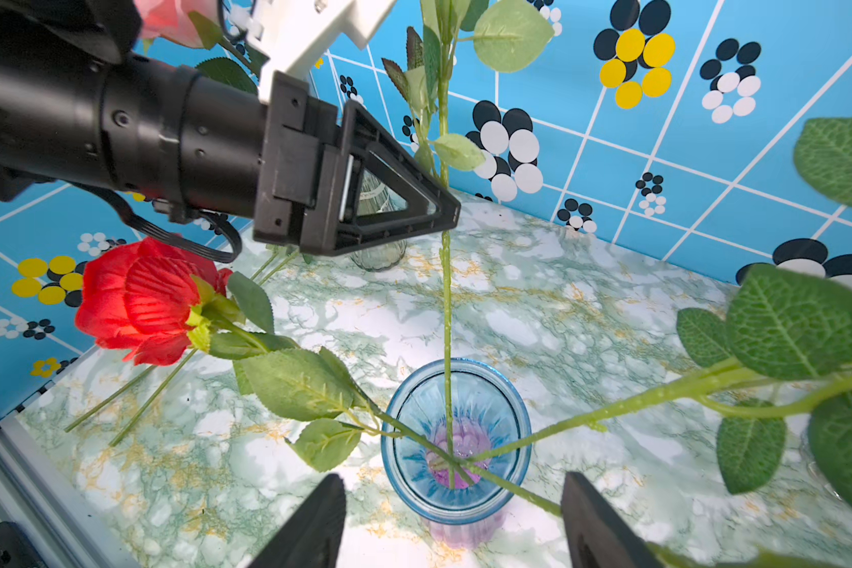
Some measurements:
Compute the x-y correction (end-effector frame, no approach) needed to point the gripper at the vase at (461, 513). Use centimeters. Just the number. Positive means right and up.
0.9, -11.2

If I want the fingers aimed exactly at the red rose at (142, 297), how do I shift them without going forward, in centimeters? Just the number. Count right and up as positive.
-17.3, 0.2

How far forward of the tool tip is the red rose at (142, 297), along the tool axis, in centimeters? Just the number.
10.8

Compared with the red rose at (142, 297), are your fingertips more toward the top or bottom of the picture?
bottom

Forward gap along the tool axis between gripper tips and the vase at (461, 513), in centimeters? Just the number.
6.7

